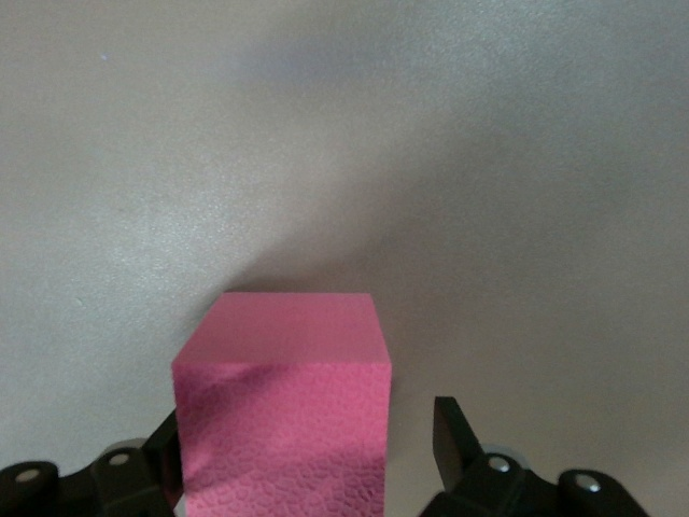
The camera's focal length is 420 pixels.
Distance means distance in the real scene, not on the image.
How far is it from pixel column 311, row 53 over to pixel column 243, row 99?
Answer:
3 cm
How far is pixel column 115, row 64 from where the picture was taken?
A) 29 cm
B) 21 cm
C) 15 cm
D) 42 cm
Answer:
C) 15 cm
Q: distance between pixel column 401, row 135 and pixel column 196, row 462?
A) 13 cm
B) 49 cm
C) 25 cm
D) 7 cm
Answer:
A) 13 cm
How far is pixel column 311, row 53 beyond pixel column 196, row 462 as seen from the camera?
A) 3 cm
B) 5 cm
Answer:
A) 3 cm
